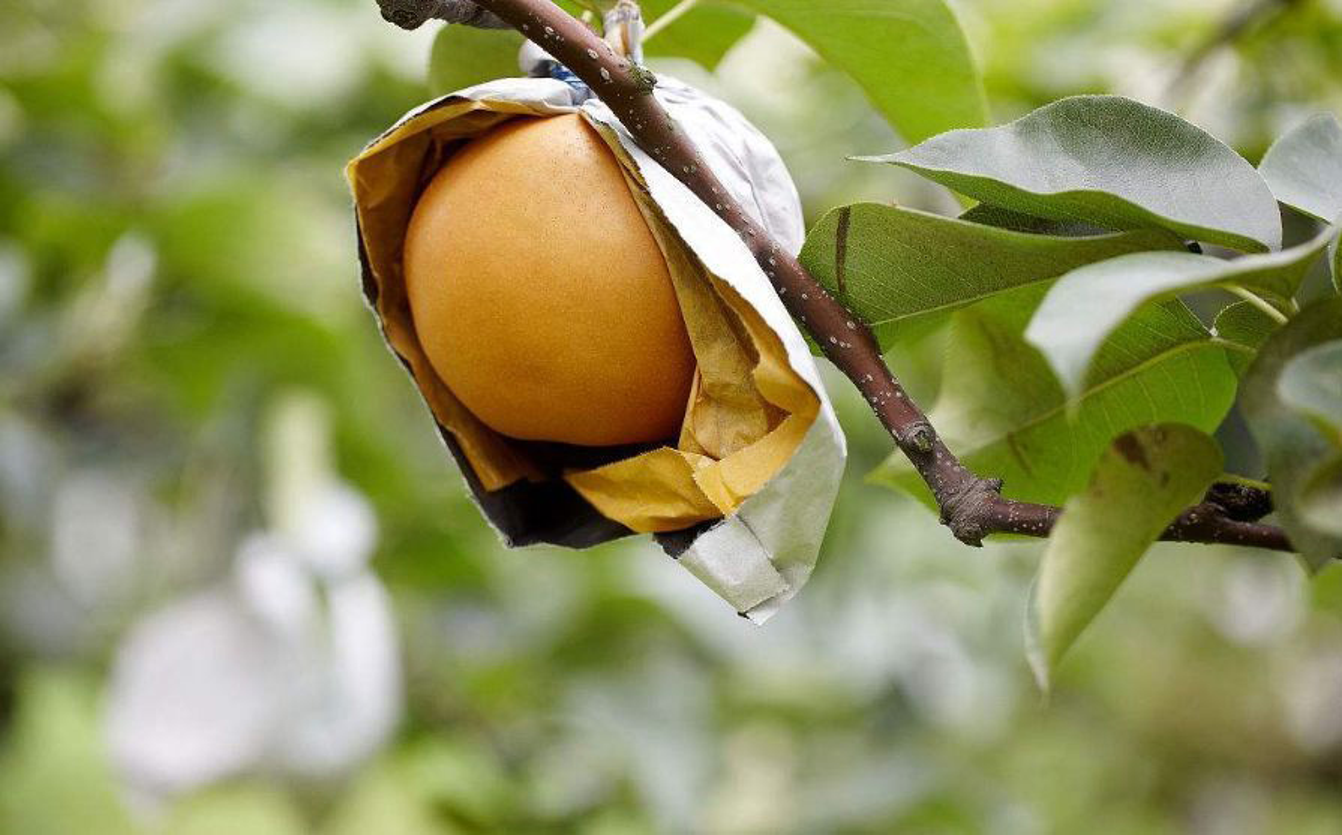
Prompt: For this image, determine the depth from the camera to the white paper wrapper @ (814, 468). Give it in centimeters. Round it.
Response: 53 centimeters

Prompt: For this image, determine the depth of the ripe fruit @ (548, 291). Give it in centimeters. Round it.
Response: 57 centimeters

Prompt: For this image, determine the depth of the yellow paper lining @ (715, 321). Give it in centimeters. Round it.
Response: 56 centimeters

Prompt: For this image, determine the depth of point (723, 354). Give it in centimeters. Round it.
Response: 56 centimeters

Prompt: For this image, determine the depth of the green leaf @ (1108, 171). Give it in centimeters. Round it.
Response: 57 centimeters

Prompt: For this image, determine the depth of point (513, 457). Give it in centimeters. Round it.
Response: 62 centimeters

